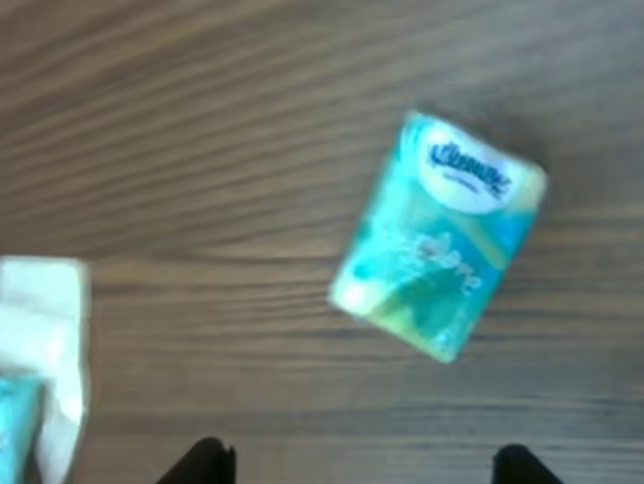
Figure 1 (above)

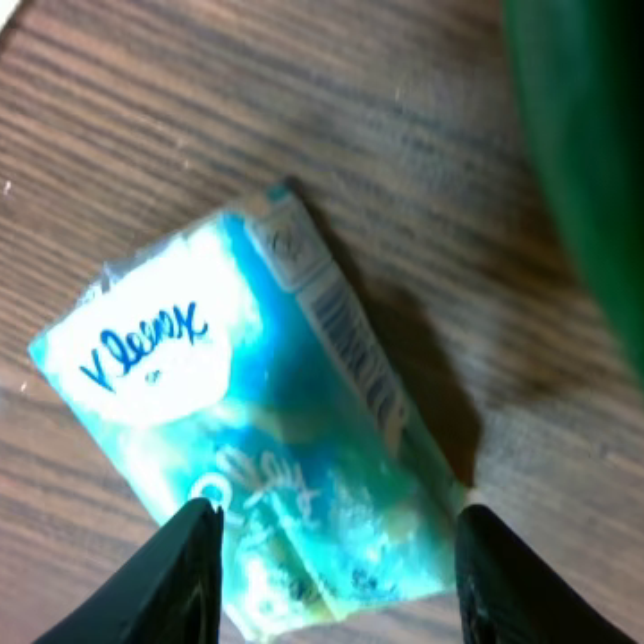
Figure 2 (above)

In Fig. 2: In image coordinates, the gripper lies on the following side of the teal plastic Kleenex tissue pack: right.
